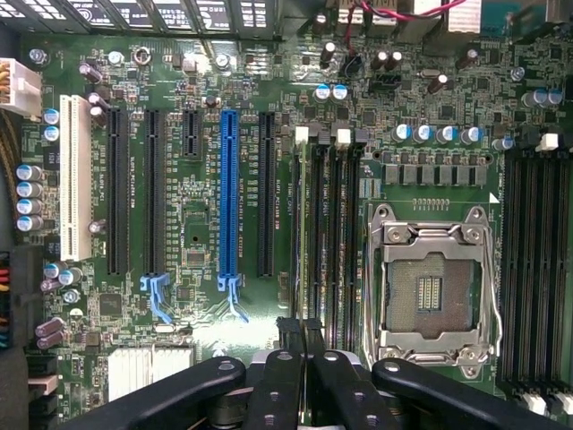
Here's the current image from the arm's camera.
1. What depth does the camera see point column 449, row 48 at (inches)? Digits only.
7.6
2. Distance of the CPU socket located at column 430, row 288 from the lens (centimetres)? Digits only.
20.3
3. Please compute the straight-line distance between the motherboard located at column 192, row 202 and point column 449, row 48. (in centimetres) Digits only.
16.6
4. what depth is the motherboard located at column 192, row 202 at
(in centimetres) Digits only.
19.8
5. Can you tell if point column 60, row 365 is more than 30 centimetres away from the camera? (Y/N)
N
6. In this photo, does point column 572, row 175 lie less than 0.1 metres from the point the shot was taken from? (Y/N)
N
